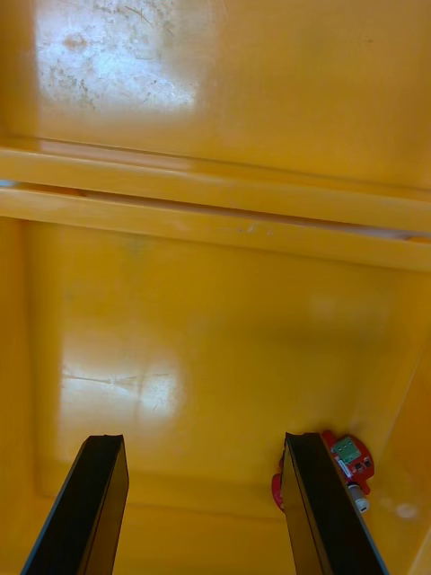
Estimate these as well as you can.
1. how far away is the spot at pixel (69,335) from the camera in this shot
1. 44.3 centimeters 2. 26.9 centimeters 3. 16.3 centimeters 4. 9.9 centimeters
2
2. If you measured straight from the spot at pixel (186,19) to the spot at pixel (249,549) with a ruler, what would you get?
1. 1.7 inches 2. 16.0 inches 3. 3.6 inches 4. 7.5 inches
2
